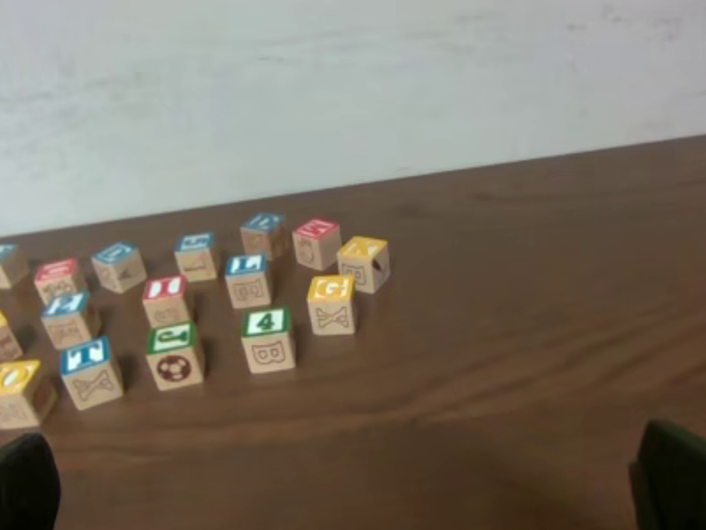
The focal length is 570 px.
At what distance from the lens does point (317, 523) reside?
0.272 m

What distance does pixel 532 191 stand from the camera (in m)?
0.563

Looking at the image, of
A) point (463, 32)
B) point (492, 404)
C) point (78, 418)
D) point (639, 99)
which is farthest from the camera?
point (639, 99)

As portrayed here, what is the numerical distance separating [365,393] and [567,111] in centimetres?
41.8

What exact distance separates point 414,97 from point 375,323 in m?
0.281

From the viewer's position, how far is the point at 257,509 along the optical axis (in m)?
0.282

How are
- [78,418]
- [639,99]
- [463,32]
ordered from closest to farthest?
1. [78,418]
2. [463,32]
3. [639,99]

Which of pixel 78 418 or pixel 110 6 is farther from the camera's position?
pixel 110 6

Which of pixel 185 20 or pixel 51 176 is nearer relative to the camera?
pixel 185 20

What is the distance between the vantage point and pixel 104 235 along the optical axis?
583mm

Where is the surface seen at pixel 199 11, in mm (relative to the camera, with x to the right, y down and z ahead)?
(-142, -234, 525)

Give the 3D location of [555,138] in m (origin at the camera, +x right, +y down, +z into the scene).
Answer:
(0.218, -0.136, 0.623)

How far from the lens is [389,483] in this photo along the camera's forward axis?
0.288 metres

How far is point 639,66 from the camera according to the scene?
1.946ft

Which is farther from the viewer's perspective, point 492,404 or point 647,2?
point 647,2

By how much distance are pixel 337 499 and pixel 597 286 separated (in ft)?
0.813

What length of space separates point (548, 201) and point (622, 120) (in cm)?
16.4

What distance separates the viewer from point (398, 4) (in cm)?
54.0

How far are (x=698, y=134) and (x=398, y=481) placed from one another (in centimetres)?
55.8

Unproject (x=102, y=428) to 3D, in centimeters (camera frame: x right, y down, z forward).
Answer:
(-15.3, 10.0, 34.2)

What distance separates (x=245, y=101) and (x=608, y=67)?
37.0cm

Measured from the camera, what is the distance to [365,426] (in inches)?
12.72

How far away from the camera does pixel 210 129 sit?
579mm
